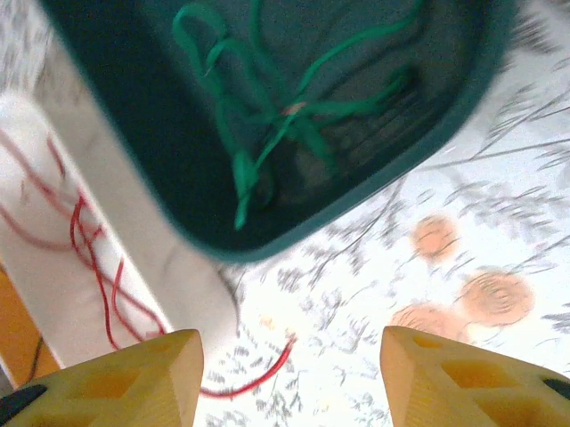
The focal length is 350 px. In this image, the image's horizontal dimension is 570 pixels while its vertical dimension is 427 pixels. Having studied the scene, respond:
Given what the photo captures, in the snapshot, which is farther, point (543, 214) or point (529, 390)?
point (543, 214)

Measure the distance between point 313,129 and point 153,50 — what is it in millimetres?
120

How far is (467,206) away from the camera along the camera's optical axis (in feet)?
0.515

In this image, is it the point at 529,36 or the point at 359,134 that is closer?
the point at 529,36

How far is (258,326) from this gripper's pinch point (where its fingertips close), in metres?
0.163

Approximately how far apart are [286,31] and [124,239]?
0.146 metres

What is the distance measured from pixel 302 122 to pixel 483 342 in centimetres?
14.3

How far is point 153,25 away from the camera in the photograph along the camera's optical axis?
222 mm

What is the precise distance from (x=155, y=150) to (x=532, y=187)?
178mm

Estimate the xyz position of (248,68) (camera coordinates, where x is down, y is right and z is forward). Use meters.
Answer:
(-0.081, -0.022, 0.195)

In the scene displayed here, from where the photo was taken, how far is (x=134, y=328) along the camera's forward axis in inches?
12.50

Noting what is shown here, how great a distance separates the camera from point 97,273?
1.022 feet

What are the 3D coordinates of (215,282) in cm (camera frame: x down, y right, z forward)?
(4.9, -5.1, 24.6)

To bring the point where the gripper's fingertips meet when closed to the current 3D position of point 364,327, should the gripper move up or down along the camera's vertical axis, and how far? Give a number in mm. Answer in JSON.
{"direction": "down", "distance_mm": 31}

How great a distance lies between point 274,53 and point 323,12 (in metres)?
0.033

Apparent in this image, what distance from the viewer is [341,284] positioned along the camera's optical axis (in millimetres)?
203

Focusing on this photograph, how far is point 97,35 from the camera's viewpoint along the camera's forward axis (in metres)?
0.195

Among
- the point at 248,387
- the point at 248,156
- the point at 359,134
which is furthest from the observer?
the point at 248,387

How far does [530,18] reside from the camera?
0.423ft

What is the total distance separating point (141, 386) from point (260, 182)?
6.01 inches

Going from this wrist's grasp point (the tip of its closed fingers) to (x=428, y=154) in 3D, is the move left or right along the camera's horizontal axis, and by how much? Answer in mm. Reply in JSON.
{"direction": "right", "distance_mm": 39}

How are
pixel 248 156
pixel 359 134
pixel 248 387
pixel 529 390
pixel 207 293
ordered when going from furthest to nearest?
pixel 248 387, pixel 207 293, pixel 248 156, pixel 359 134, pixel 529 390

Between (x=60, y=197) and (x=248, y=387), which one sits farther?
(x=60, y=197)

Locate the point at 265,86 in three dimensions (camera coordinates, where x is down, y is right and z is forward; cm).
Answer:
(-7.0, -1.2, 19.2)

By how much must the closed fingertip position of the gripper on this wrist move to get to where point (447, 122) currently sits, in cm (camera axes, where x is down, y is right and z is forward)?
(-6.0, 4.2, 0.1)

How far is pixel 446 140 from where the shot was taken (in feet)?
0.314

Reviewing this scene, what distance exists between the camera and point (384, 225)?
180 mm
